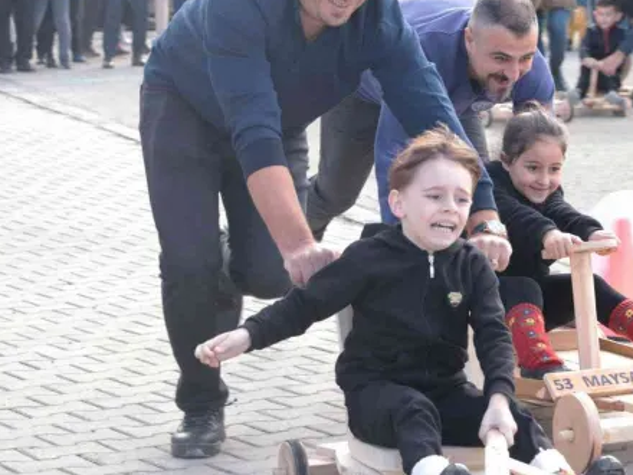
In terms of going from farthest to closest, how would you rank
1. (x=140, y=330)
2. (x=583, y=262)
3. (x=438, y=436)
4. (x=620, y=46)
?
(x=620, y=46) > (x=140, y=330) > (x=583, y=262) > (x=438, y=436)

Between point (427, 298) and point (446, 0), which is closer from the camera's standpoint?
point (427, 298)

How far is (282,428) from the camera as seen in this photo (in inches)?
242

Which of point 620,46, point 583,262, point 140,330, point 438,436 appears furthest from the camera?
point 620,46

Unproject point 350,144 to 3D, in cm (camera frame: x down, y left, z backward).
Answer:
(-35, -13, -688)

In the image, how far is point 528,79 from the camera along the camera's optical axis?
6359 millimetres

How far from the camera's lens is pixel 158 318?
8.01 metres

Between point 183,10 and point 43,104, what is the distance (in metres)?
11.0

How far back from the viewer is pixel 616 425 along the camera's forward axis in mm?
5387

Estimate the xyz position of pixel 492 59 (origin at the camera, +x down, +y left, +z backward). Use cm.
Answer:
(-56, -55, -569)

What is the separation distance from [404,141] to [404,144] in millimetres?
26

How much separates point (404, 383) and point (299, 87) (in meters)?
1.00

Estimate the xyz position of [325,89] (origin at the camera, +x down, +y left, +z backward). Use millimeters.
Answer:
(-439, -28, -5422)

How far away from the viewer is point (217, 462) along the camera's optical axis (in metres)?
5.76

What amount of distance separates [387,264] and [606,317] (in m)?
1.42

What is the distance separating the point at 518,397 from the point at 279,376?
1426mm

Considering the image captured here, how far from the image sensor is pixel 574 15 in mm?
21345

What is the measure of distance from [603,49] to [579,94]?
44cm

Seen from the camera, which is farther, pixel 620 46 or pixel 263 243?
pixel 620 46

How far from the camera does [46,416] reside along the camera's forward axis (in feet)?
21.1

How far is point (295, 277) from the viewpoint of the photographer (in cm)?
490

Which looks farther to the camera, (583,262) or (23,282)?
(23,282)

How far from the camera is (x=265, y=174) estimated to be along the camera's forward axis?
16.0 ft
